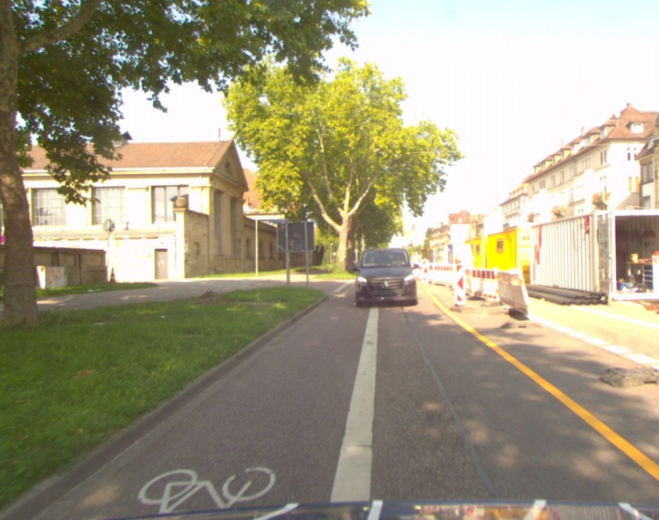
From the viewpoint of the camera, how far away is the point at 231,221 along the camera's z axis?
136ft

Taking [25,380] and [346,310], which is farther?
[346,310]

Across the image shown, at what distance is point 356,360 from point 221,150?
34.1m

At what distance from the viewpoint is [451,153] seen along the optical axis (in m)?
41.1

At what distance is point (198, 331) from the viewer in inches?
390

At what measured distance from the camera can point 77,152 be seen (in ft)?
40.6

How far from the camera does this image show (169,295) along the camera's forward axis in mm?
18521

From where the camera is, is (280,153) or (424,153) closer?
(280,153)

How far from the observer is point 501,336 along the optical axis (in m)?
9.31

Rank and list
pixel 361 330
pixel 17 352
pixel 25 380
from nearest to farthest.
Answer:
pixel 25 380
pixel 17 352
pixel 361 330

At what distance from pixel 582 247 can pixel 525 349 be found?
787cm

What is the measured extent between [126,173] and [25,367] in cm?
3275

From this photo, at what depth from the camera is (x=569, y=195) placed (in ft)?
221

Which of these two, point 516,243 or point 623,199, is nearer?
point 516,243

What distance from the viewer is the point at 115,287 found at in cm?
2081

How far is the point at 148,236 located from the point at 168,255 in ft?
5.59

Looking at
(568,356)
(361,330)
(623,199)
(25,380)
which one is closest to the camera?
(25,380)

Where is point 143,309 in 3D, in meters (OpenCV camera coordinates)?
(-5.04, 1.37, 14.00)

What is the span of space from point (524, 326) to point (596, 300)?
383 centimetres

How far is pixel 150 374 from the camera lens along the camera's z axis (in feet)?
20.8

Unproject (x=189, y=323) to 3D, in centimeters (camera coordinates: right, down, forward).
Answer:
(-302, 142, 1112)

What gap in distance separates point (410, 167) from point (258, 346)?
37701 mm

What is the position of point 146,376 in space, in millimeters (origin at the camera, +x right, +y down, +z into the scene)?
(-2247, 1467, 6353)
